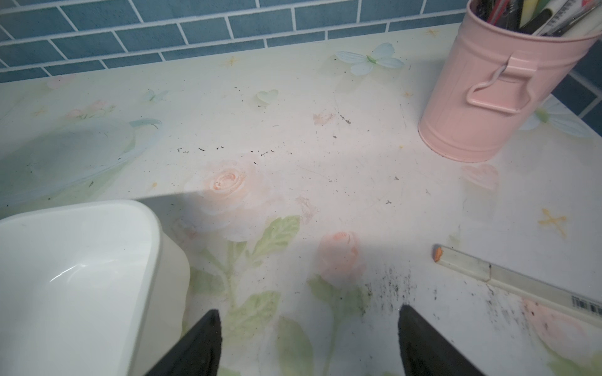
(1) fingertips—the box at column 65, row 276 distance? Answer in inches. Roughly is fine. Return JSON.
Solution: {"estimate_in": 10}
